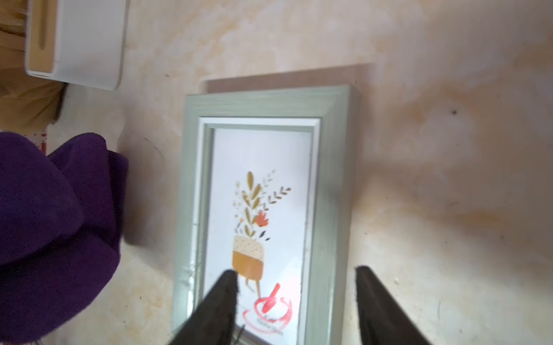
The camera's distance to the spot at (166, 89) comes out to 25 cm.
The camera's distance to the red scribble at (270, 306) comes out to 17 cm.
The camera's distance to the spot at (215, 289) comes out to 8 cm.
The camera's distance to the spot at (177, 74) comes out to 24 cm.
The camera's distance to the spot at (423, 330) comes out to 12 cm.
The camera's distance to the spot at (478, 137) comes out to 10 cm.
From the camera's viewpoint, the closer of the spot at (114, 317) and the spot at (61, 104) is the spot at (114, 317).
The 3D distance between the spot at (114, 317) and the red scribble at (270, 306) comes to 26 cm.
